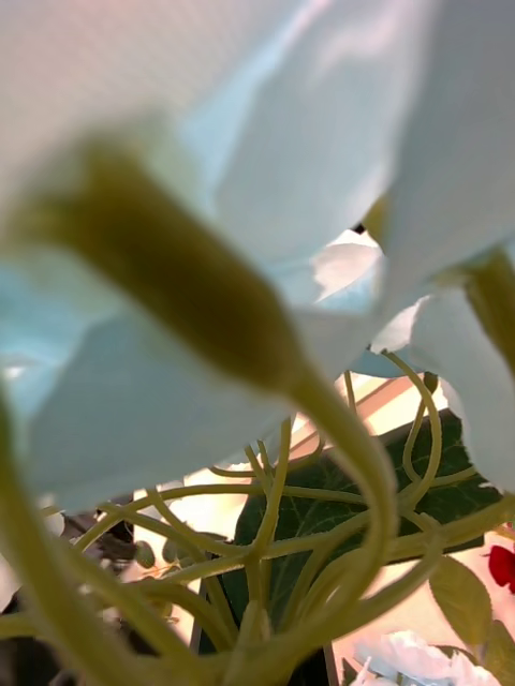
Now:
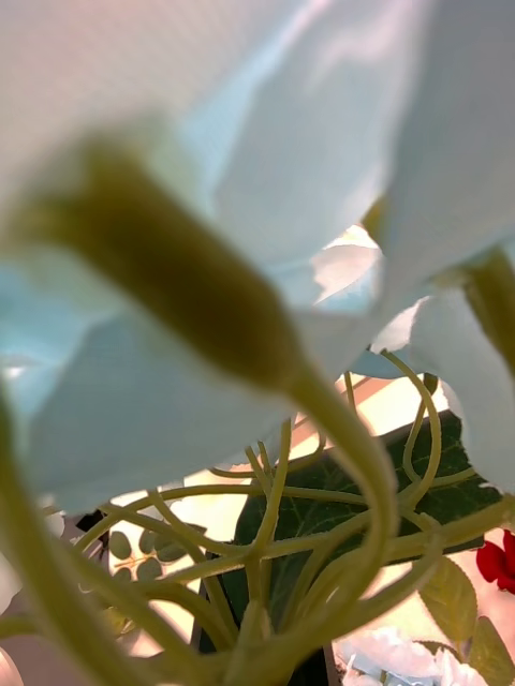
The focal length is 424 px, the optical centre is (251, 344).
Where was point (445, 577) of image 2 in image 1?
[459, 581]
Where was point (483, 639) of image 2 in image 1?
[497, 643]
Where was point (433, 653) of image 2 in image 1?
[449, 656]
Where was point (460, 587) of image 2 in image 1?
[474, 592]
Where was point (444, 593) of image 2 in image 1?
[459, 597]
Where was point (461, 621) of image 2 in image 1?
[476, 625]
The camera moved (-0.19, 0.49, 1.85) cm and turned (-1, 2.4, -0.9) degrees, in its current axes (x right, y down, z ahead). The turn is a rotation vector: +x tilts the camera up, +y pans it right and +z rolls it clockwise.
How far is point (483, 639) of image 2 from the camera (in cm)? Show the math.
Match in image 1: (497, 643)
Lens distortion: small
Without the rotation = (497, 643) rotated by (1, -2.4, 0.9) degrees = (467, 629)
Shift in x = 467 - 483 = -16 px
Pixels from centre = 467 - 251 = 216 px
Depth = (focal length × move right - pixels from centre × move ahead) / shift = (424 × (-0.19) - 216 × 1.85) / (-16) = (-80.56 - 399.6) / (-16) = -480.16 / (-16) = 30.0 cm
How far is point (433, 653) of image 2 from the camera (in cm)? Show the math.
Match in image 1: (449, 656)
Lens distortion: too large to triangulate
Estimated depth ≈ 33.0 cm
